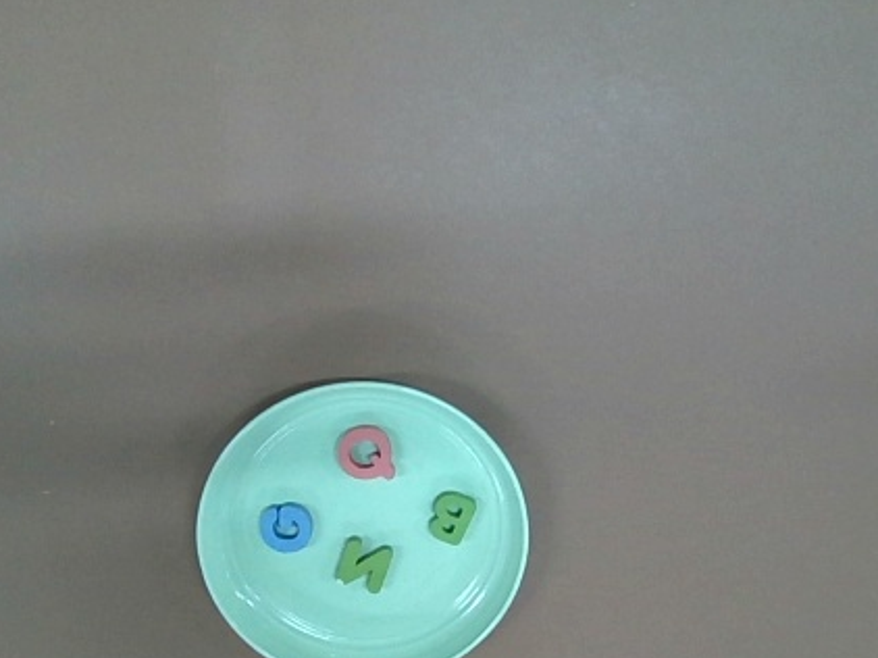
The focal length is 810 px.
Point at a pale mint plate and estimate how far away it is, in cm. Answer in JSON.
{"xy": [363, 523], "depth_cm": 50.6}
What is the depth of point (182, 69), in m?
0.430
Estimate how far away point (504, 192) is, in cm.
45.8
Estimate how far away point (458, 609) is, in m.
0.519
